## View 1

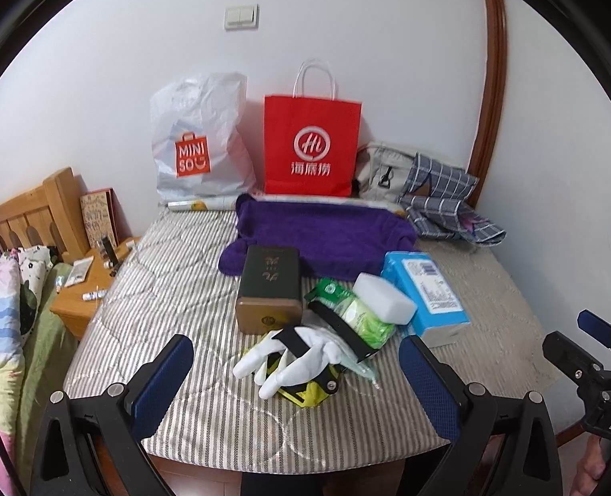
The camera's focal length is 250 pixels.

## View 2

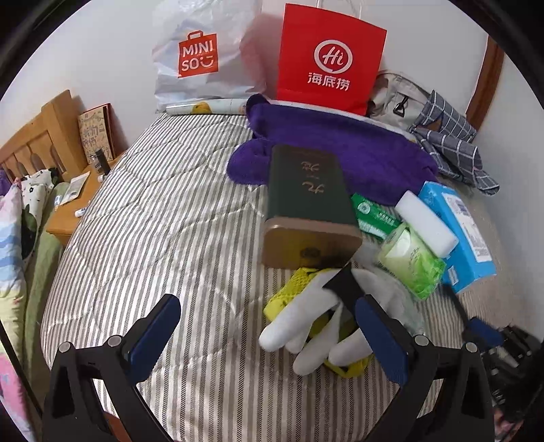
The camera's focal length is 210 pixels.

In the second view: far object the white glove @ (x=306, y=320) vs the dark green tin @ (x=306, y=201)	The dark green tin.
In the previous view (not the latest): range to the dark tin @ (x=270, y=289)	29.8 centimetres.
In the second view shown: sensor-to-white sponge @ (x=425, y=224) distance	17.6 centimetres.
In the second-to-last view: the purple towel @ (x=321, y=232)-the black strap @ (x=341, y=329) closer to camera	The black strap.
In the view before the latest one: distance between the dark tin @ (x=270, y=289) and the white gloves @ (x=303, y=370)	11.0 centimetres.
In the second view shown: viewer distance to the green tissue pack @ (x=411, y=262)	18.0 centimetres.
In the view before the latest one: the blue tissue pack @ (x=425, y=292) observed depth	31.9 centimetres.
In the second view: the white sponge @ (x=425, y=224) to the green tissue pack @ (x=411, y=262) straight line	4.3 centimetres.
